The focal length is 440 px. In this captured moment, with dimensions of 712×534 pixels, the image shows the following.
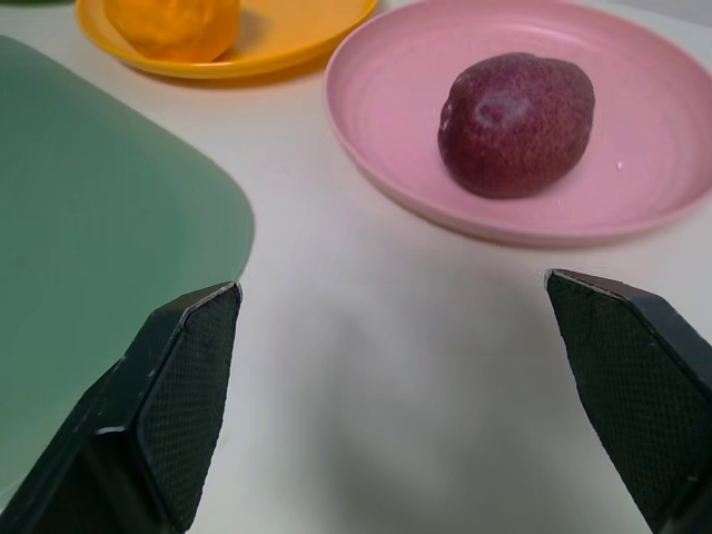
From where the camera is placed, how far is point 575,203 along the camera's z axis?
0.652 feet

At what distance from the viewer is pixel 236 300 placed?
0.10 m

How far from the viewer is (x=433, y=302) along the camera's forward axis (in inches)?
6.97

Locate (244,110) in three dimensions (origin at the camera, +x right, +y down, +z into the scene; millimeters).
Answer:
(-62, -91, 256)

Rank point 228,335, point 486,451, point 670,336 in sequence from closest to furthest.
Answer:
point 670,336 → point 228,335 → point 486,451

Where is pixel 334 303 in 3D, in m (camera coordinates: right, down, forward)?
(-0.006, 0.015, 0.177)

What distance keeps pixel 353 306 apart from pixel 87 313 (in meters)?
0.10

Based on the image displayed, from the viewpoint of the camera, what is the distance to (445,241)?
0.20 metres

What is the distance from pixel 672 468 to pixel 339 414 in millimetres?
102

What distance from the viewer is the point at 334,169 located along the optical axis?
22.4 centimetres

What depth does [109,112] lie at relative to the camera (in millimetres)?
254

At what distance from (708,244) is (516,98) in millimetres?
111

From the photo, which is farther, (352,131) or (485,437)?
(352,131)

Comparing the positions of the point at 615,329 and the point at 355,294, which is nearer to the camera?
the point at 615,329

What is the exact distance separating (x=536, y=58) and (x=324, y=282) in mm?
129

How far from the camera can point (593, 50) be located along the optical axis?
270 mm

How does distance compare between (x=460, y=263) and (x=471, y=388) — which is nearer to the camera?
(x=471, y=388)

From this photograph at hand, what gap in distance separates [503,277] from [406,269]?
0.132 ft

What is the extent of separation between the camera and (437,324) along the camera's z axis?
0.17 meters

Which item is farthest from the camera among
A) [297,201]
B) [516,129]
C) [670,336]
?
[297,201]

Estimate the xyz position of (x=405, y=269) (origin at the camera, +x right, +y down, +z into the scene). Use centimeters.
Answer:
(2.3, 0.1, 18.7)

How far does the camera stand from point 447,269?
0.19m

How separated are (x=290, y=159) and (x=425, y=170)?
0.07 m
